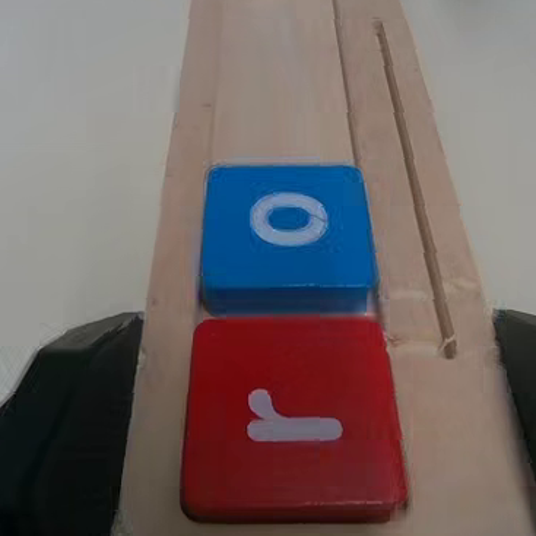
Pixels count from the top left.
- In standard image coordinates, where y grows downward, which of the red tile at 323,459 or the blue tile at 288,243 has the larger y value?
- The red tile
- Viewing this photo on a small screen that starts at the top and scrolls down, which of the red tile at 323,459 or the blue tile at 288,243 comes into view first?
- The blue tile
